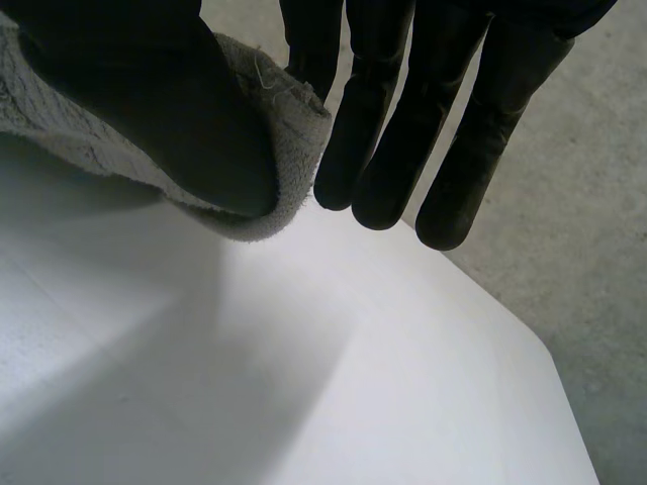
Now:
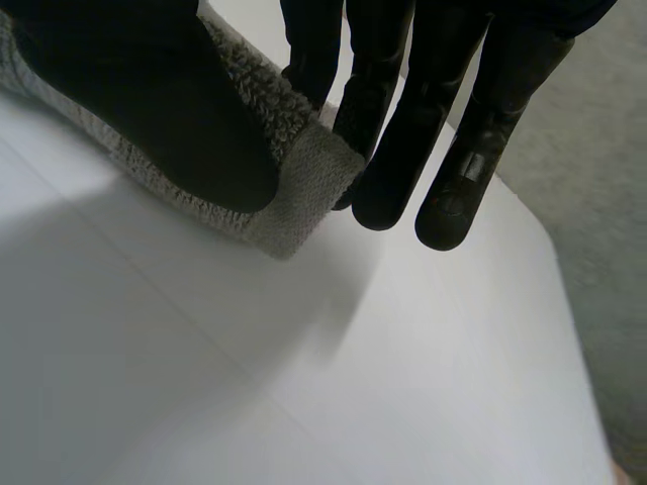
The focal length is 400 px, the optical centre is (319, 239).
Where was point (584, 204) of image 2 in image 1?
[573, 317]
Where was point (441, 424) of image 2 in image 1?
out of view
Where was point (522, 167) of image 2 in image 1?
[511, 286]
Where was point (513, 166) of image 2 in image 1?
[502, 284]
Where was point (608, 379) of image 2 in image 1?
out of view
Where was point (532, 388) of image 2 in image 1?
out of view
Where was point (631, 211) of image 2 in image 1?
[616, 322]
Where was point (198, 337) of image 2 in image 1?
out of view
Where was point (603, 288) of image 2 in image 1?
[607, 395]
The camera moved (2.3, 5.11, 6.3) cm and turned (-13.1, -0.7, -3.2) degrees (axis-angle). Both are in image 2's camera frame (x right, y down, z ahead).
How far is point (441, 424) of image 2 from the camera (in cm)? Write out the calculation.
Same point in image 1: out of view, so can't triangulate
Estimated depth ≈ 17.9 cm
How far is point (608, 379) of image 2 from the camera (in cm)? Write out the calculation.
Same point in image 1: out of view, so can't triangulate
Estimated depth ≈ 66.6 cm
